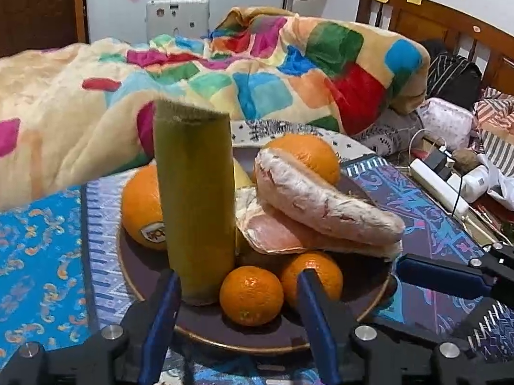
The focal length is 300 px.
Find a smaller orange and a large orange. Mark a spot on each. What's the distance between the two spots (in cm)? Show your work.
Smaller orange: at (251, 291), depth ≈ 14.2 cm
Large orange: at (306, 147), depth ≈ 20.8 cm
Offset across the image ≈ 9.5 cm
Depth offset = 20.8 − 14.2 = 6.6 cm
Distance = √(offset across the image² + depth offset²) = √(9.5² + 6.6²) = 11.6 cm
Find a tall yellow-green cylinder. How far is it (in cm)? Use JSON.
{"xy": [192, 138], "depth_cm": 11.8}
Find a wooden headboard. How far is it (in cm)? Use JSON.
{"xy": [418, 20], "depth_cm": 103.9}
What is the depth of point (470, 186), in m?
0.564
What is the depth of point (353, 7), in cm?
140.6
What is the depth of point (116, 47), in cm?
77.8
